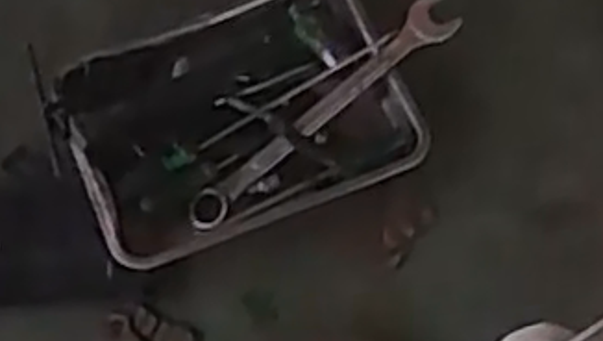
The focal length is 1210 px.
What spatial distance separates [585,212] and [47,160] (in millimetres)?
634

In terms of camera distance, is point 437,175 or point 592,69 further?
point 592,69

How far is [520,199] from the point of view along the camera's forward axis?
55.17 inches

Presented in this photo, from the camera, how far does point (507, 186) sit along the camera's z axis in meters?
1.40

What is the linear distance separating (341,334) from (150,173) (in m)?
0.29

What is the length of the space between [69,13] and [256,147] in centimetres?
28.5

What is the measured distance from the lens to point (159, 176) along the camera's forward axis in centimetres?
140.6

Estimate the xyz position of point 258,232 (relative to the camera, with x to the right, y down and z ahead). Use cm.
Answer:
(-5.0, 7.1, 139.1)

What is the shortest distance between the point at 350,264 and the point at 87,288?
30.0 cm

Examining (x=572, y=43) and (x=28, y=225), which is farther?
(x=572, y=43)

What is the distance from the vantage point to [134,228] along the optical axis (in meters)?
1.37

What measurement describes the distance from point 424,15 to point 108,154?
41.1 cm

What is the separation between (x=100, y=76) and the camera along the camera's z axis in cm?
145.4

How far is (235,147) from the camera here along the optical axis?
1416mm

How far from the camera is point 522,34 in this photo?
5.649ft

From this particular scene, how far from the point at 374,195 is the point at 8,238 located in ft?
1.40

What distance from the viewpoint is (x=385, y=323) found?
4.531 feet

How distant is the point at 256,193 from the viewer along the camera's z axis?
4.605 ft

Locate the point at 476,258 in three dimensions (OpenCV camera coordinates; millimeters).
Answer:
(198, 99, 1396)

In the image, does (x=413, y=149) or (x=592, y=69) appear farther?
(x=592, y=69)

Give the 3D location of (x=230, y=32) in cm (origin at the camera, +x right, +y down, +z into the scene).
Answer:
(-8.7, -16.8, 147.0)
